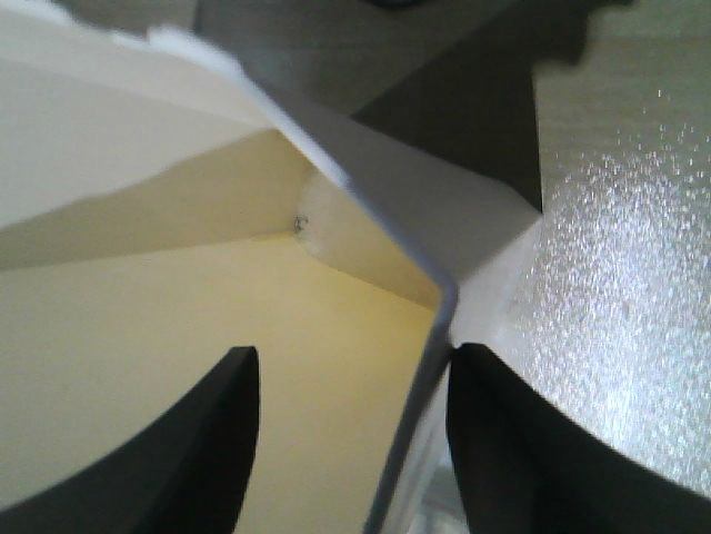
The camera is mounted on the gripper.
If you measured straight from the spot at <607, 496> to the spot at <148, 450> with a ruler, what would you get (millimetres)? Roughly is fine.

60

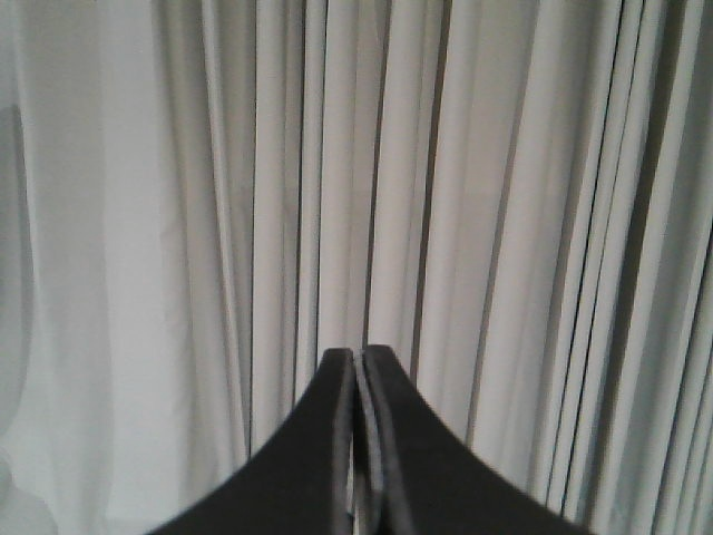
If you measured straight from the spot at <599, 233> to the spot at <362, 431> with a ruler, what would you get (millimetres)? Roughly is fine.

1078

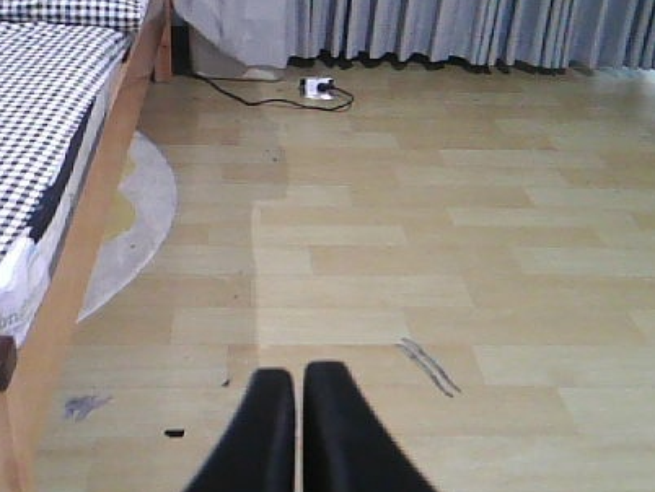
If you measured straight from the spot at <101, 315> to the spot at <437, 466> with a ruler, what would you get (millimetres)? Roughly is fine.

797

